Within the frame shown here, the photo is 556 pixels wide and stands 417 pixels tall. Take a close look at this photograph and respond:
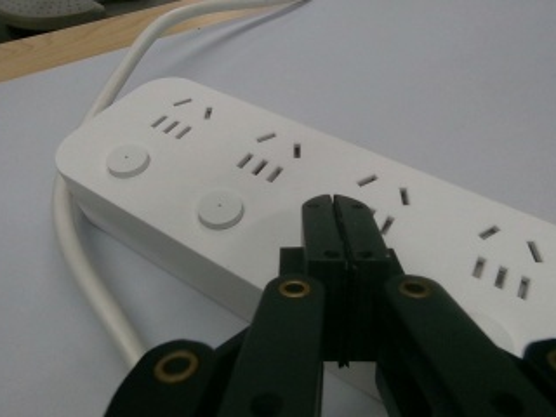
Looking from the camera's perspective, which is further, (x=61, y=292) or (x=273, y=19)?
(x=273, y=19)

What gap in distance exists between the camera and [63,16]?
4.594ft

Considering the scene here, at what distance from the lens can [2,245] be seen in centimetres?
15.4

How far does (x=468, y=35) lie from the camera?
0.242 metres

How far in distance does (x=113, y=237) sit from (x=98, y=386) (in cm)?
5.5

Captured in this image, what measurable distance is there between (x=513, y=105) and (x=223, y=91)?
0.159 meters

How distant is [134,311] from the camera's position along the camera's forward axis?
0.443ft

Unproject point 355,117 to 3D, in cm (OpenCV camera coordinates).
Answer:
(4.0, -4.7, 19.5)

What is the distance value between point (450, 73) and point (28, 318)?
0.237 m

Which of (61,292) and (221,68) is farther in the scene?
(221,68)

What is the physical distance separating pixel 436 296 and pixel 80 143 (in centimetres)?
13.4

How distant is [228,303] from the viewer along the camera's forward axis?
129mm

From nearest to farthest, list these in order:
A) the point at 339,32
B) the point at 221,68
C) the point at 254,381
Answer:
the point at 254,381
the point at 221,68
the point at 339,32

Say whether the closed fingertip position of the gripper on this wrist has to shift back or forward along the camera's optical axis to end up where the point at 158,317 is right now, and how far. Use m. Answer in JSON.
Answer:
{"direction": "forward", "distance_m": 0.020}

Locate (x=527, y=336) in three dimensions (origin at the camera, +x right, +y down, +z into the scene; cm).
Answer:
(6.5, 3.3, 9.5)

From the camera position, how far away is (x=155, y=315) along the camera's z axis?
0.440ft

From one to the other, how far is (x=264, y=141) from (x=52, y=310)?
97 millimetres

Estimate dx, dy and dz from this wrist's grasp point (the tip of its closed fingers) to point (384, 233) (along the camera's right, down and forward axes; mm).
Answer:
(19, 0, 3)

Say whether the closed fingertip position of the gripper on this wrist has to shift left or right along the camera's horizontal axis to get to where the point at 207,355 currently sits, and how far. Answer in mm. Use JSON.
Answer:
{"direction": "left", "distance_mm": 26}

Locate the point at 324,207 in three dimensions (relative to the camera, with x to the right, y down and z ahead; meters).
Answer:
(0.012, 0.000, 0.095)

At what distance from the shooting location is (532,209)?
156 mm

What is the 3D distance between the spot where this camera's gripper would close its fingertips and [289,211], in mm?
15

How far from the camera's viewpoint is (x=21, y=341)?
130mm

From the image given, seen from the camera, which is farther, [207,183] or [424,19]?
[424,19]

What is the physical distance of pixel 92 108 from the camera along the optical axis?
0.174 meters

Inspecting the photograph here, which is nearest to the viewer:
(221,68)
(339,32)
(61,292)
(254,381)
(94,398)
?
(254,381)

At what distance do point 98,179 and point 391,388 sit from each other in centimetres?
11.3
